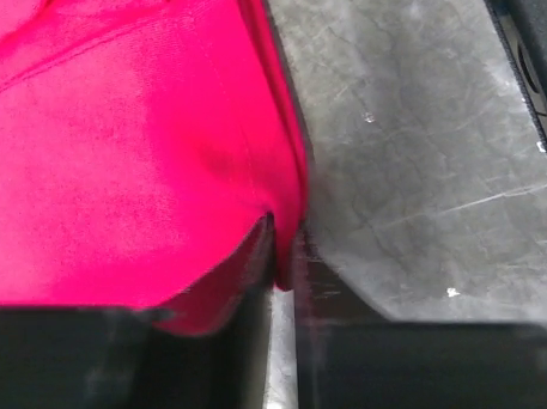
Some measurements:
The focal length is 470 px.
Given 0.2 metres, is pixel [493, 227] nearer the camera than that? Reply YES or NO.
YES

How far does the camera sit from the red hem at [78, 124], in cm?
about 16.2 centimetres

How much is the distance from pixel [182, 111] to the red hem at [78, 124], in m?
about 0.041 metres

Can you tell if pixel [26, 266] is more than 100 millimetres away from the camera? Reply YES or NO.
YES

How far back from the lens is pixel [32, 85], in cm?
about 16.5 centimetres

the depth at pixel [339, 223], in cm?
about 14.9 centimetres

